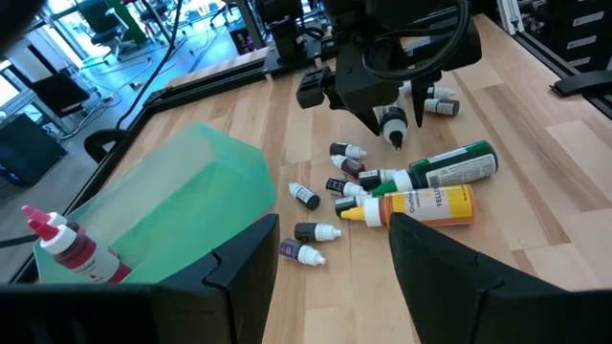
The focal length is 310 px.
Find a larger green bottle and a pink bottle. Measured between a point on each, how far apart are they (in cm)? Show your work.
Larger green bottle: pixel (469, 163), depth: about 29.1 cm
Pink bottle: pixel (86, 257), depth: about 32.6 cm
Offset across the image: about 40.0 cm
Depth offset = 32.6 - 29.1 = 3.5 cm
Straight-line distance = sqrt(offset across the image^2 + depth offset^2) = sqrt(40.0^2 + 3.5^2) = 40.2 cm
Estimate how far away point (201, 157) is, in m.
0.478
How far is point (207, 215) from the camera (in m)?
0.323
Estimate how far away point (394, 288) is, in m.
0.261
